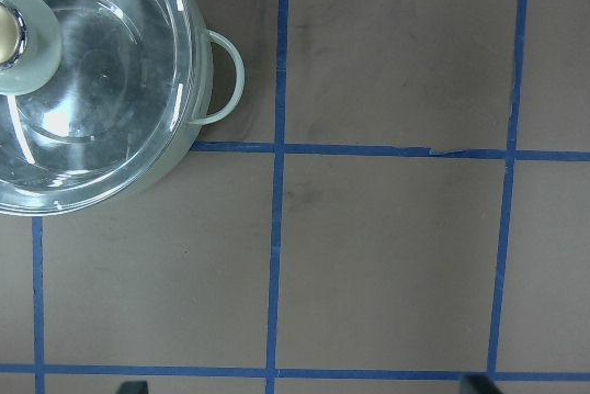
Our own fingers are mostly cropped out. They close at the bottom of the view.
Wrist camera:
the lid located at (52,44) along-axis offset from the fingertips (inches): 7.5
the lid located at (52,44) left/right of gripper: left
